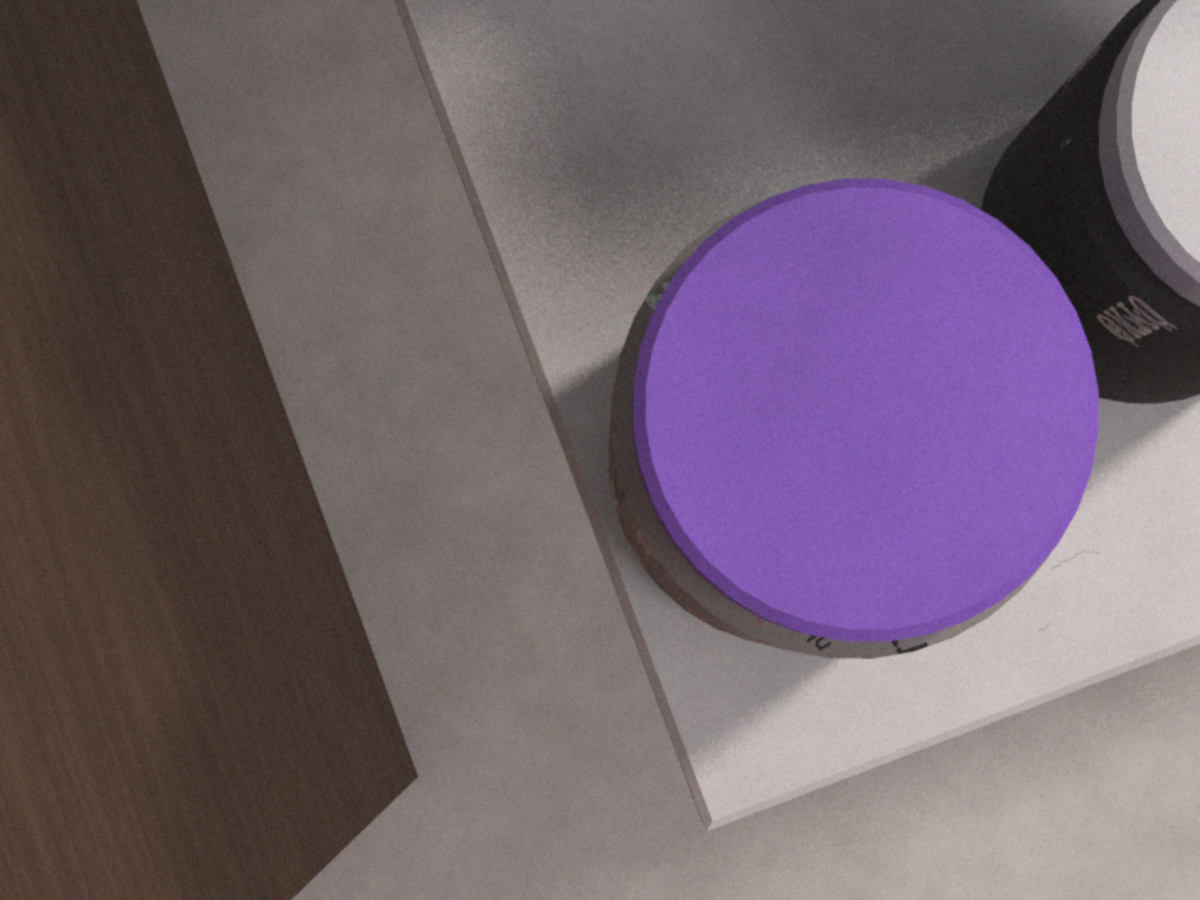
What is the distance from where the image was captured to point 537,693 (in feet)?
4.004

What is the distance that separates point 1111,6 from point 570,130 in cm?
12.7

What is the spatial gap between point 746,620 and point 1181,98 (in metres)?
0.115

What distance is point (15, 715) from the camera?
476mm

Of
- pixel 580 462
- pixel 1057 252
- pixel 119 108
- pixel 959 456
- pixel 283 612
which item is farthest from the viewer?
pixel 119 108

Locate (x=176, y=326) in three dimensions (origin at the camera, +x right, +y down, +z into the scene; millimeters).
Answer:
(-216, -63, 934)

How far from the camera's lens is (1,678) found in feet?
1.560

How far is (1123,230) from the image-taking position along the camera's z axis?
12.60 inches

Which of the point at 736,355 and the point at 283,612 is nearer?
the point at 736,355

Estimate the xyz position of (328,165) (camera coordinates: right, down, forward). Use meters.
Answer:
(-0.185, -0.194, 1.250)

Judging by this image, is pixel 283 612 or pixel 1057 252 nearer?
pixel 1057 252

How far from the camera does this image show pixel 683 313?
0.972 feet

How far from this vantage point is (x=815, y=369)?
0.296m

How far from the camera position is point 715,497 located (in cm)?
29.4

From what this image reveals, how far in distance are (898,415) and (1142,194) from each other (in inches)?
2.31

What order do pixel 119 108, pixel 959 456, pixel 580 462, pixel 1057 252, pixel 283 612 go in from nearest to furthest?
pixel 959 456 < pixel 1057 252 < pixel 580 462 < pixel 283 612 < pixel 119 108

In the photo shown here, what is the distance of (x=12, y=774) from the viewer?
1.500 feet

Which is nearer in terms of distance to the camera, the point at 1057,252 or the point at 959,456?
the point at 959,456

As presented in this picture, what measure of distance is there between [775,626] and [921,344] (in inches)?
2.11

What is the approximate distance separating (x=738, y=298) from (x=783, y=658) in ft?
0.438

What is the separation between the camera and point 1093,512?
0.411 m

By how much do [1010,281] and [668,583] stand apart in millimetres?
89

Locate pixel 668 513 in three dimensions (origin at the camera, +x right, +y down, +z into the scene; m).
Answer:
(0.011, 0.010, 0.294)
